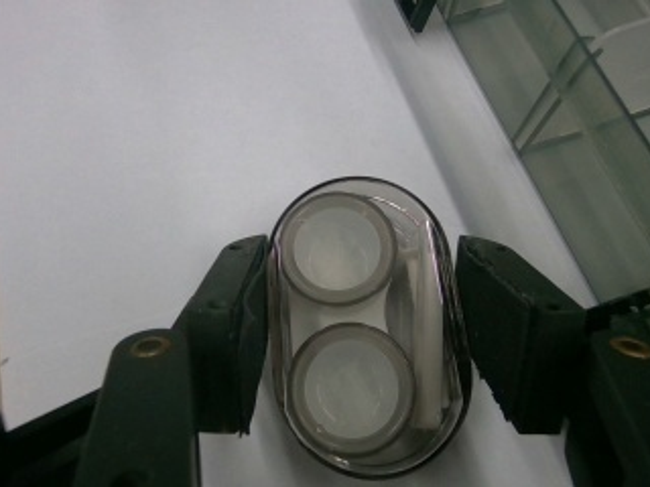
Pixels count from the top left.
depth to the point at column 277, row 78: 13.5 centimetres
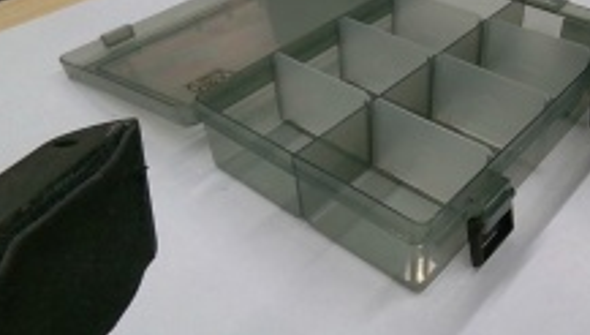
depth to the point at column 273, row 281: 24.3 centimetres
